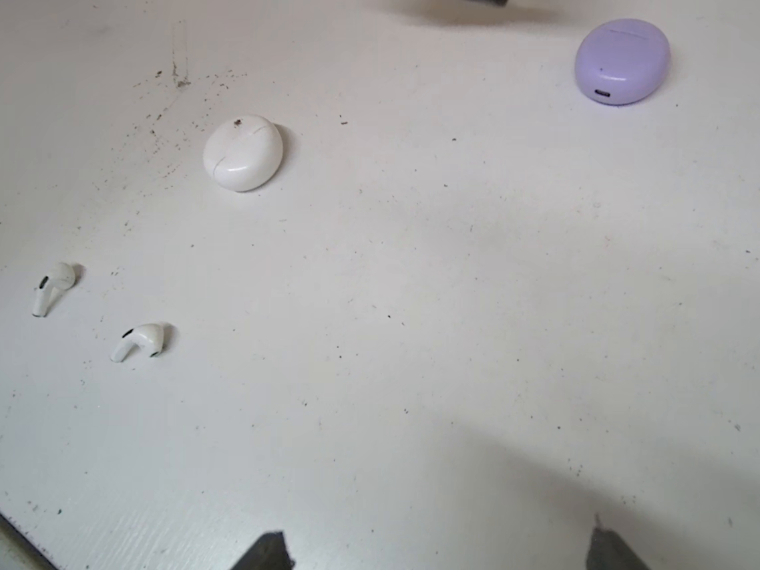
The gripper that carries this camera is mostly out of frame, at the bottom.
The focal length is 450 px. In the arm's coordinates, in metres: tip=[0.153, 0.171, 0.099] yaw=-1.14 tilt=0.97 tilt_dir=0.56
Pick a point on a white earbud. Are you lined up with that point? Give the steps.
White earbud: at (57, 278)
Going straight down, the gripper lands at: (477, 557)
Error right in the image ≈ -0.244 m
Error up in the image ≈ 0.141 m
Image right, in the arm's axes = (cos(yaw), sin(yaw)) = (cos(-1.14), sin(-1.14)) = (0.418, -0.909)
Image up, in the arm's axes = (-sin(yaw), cos(yaw)) = (0.909, 0.418)
Move = error right × image right + error up × image up = -0.244 × (0.418, -0.909) + 0.141 × (0.909, 0.418) = (0.026, 0.281) m
Goal = tip + move = (0.153, 0.171) + (0.026, 0.281) = (0.179, 0.452) m
Length of the move = √(0.026² + 0.281²) = 0.282 m
Lined up (within 0.02 m)? 0.282 ≥ 0.02, so no
